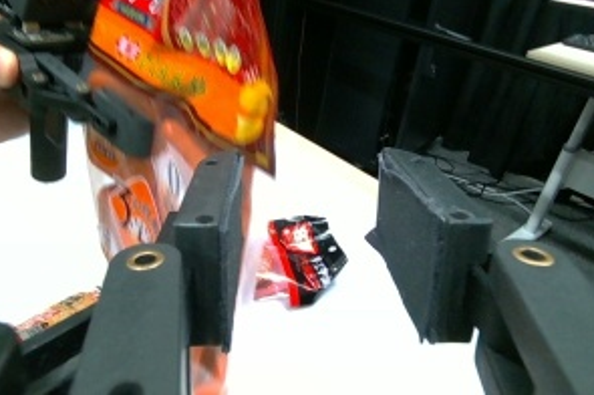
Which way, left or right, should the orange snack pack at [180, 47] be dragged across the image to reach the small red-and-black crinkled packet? right
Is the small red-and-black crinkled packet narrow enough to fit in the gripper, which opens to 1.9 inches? no
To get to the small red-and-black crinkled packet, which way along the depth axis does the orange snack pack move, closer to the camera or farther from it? farther
